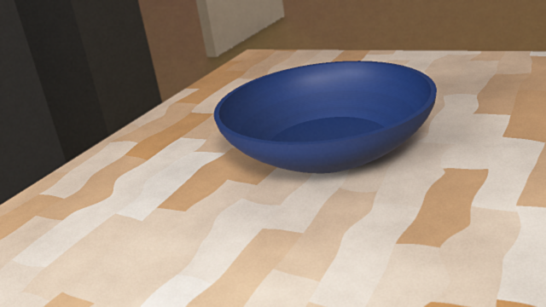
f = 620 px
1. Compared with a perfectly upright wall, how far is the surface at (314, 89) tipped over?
41 degrees
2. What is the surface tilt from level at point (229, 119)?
58 degrees
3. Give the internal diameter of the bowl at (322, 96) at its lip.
125 mm
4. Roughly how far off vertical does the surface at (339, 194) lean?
90 degrees
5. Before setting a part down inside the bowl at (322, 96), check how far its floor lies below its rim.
29 mm
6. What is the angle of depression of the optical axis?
25 degrees
